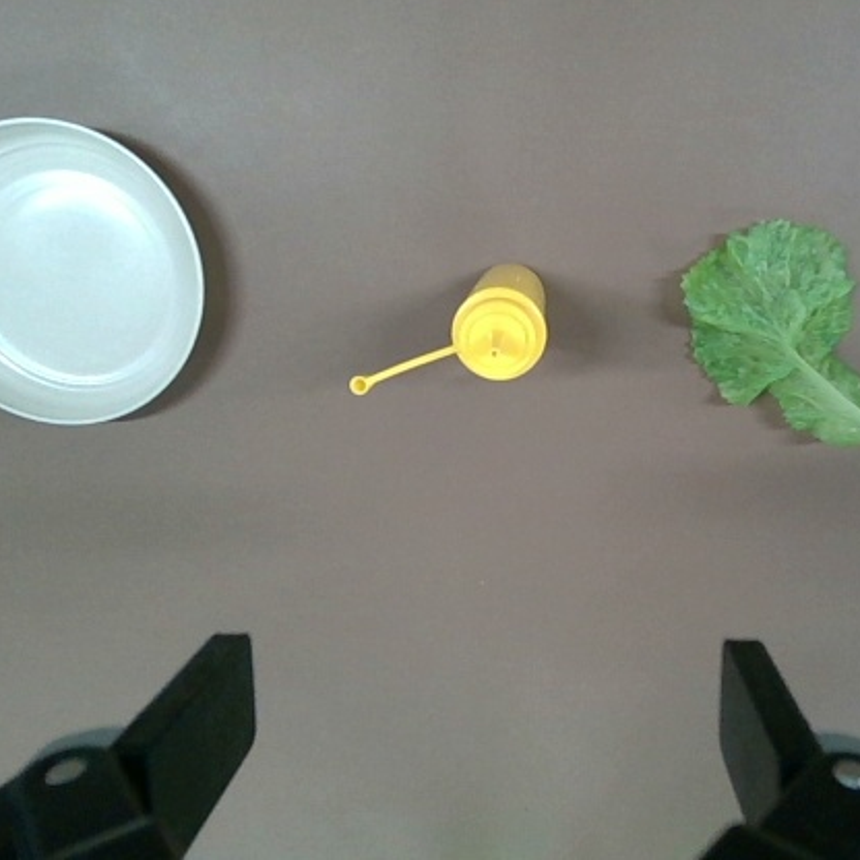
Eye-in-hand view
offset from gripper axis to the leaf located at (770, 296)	right by 6.3 inches, up by 2.5 inches
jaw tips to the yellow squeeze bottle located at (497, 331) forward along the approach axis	9.3 inches
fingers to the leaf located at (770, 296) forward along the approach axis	14.4 inches
